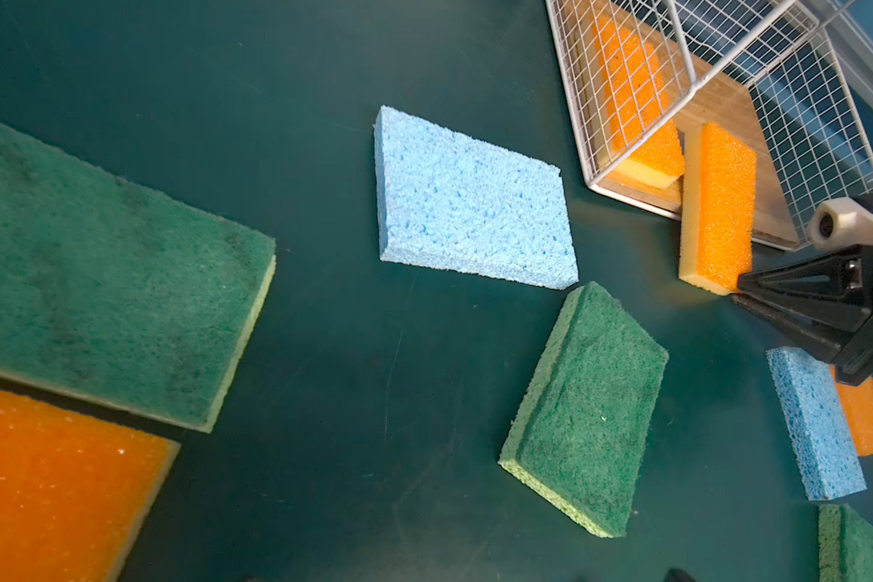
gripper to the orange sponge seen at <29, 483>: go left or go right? Left
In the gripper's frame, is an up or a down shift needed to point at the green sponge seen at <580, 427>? Down
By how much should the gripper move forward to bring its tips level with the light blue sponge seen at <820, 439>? 188 mm
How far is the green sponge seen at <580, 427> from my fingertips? 117 mm
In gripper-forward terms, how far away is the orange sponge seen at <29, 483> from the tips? 17 mm
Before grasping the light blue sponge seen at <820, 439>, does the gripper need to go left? No
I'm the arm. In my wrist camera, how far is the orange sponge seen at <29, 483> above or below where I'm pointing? Up 9 mm
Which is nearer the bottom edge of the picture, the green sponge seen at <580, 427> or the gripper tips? The gripper tips
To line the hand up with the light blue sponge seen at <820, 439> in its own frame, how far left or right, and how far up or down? Right 286 mm; down 117 mm
